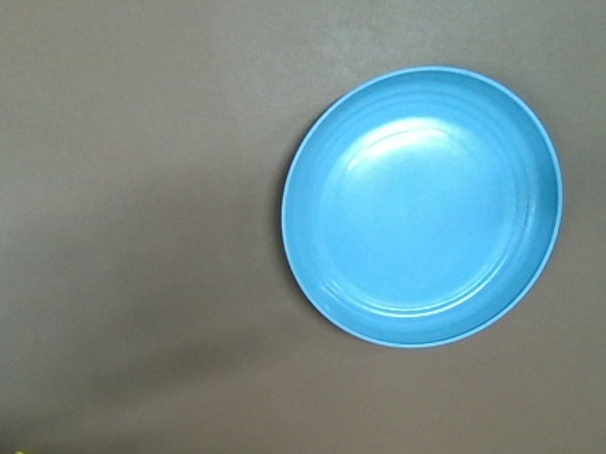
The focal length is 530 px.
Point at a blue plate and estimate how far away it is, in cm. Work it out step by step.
Pixel: (424, 192)
Endpoints: (422, 67), (422, 346)
Span in pixels = 346 − 67 = 279 px
Physical span ≈ 19.7 cm
Depth = focal length × physical span ÷ span in pixels = 530 × 19.7 ÷ 279 = 37.4 cm
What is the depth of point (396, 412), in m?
0.437
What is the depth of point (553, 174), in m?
0.365
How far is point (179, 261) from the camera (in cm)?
40.1
